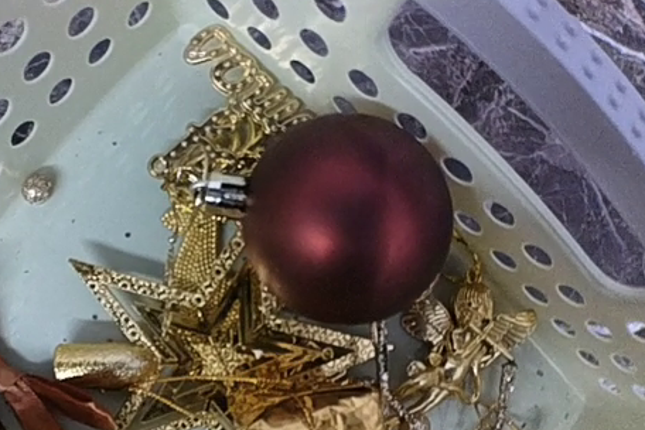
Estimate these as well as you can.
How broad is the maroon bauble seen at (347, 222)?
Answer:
45 millimetres
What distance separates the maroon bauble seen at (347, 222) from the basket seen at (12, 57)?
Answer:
80 millimetres
